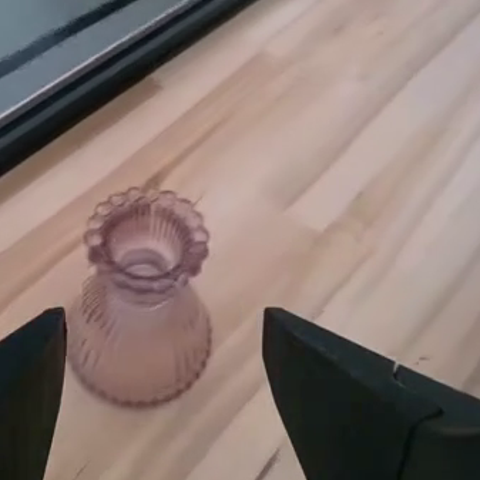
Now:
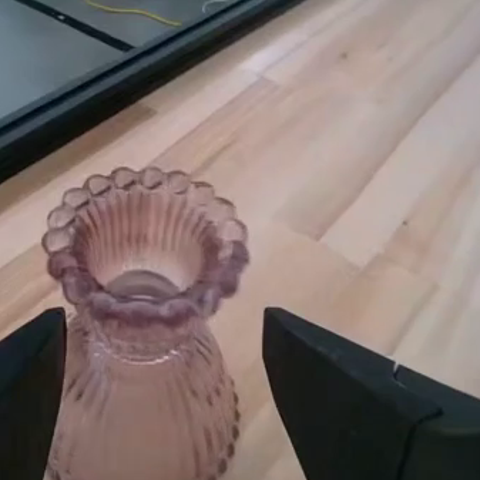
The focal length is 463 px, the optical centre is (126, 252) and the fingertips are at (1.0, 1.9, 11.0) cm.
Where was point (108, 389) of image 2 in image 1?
[121, 323]
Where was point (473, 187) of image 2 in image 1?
[426, 162]
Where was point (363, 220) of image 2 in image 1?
[327, 192]
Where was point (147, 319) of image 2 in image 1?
[145, 290]
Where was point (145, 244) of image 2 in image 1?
[147, 234]
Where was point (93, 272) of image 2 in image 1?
[113, 255]
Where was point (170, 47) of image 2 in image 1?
[178, 25]
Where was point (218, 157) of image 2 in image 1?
[213, 132]
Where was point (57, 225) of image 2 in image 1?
[94, 227]
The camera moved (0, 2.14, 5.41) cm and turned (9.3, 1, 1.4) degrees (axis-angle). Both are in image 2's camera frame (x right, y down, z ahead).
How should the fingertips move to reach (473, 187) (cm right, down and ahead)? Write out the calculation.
In image 1: (426, 162)
Lens distortion: small
Corrected for the turn = (426, 162) rotated by (-9.3, -1, -1.4) degrees = (408, 232)
Disparity in x = 408 - 473 = -65 px
Pixels from centre = 408 - 126 = 282 px
Depth = (focal length × move right - pixels from centre × move ahead) / disparity = (463 × 0 - 282 × 5.41) / (-65) = (0 - 1525.62) / (-65) = -1525.62 / (-65) = 23.5 cm
Right of the camera ≈ 17.9 cm
Down from the camera ≈ -3.4 cm
From the fingertips = (right, down, depth) - fingertips = (17.9, -3.4, 23.5) - (1.0, 1.9, 11.0) = (16.9, -5.3, 12.5) cm
Would closing now pinch that exact spot? no
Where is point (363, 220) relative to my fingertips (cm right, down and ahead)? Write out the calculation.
In image 1: (327, 192)
Lens distortion: small
Corrected for the turn = (327, 192) rotated by (-9.3, -1, -1.4) degrees = (315, 263)
Disparity in x = 315 - 363 = -48 px
Pixels from centre = 315 - 126 = 189 px
Depth = (focal length × move right - pixels from centre × move ahead) / disparity = (463 × 0 - 189 × 5.41) / (-48) = (0 - 1022.49) / (-48) = -1022.49 / (-48) = 21.3 cm
Right of the camera ≈ 11.1 cm
Down from the camera ≈ -1.5 cm
From the fingertips = (right, down, depth) - fingertips = (11.1, -1.5, 21.3) - (1.0, 1.9, 11.0) = (10.1, -3.4, 10.3) cm
Would closing now pinch that exact spot? no
